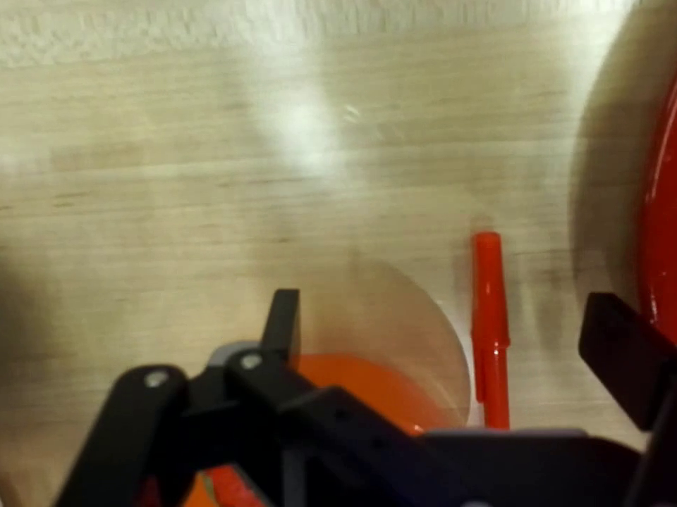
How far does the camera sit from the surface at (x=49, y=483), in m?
roughly 0.212 metres
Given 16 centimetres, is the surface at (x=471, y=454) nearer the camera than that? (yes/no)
yes
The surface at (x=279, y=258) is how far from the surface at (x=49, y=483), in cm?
roughly 13.9 centimetres
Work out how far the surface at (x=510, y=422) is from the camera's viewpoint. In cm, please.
roughly 18.6 centimetres
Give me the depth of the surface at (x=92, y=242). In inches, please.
roughly 7.0 inches
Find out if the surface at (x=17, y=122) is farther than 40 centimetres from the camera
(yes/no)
no
